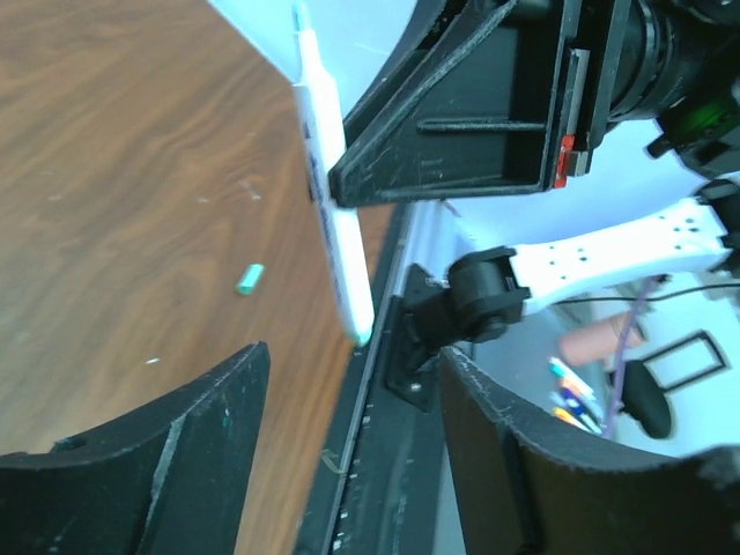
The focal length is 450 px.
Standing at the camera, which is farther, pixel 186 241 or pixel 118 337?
pixel 186 241

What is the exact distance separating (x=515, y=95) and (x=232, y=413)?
0.14m

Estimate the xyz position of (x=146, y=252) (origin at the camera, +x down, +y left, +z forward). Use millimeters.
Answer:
(-23, 186, 360)

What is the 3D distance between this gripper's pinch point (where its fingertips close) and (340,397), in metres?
0.30

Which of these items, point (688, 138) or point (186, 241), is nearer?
point (688, 138)

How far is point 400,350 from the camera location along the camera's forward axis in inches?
20.16

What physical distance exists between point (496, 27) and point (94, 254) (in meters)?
0.32

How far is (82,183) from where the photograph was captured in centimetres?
34.7

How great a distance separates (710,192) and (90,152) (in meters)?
0.56

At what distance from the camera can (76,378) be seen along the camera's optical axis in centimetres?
28.8

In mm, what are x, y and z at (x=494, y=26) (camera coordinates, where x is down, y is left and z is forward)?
(-81, -37, 142)

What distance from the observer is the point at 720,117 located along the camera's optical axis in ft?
0.73

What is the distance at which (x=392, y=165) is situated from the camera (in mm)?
147

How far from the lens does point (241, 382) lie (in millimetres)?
113

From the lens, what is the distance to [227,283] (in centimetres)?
40.1

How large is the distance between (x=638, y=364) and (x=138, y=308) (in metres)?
1.95

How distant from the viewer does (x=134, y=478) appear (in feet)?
0.20

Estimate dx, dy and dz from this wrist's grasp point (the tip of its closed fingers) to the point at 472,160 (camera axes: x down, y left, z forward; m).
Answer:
(-0.068, -0.043, 0.016)

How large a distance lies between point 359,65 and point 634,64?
0.53 m

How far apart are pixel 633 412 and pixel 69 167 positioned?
6.365 feet

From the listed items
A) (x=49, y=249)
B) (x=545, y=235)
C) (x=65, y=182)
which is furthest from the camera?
(x=545, y=235)

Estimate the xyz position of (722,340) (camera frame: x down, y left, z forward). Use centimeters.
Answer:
(30.4, -176.5, 228.1)

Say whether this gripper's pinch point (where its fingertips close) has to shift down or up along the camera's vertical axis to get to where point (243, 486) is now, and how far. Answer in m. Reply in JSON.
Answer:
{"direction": "down", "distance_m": 0.030}

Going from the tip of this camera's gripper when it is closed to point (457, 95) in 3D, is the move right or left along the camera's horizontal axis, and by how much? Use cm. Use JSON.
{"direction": "right", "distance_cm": 3.5}

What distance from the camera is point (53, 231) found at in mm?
316

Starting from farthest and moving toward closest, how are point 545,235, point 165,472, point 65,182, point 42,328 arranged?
point 545,235 > point 65,182 > point 42,328 > point 165,472

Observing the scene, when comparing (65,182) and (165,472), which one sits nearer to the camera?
(165,472)
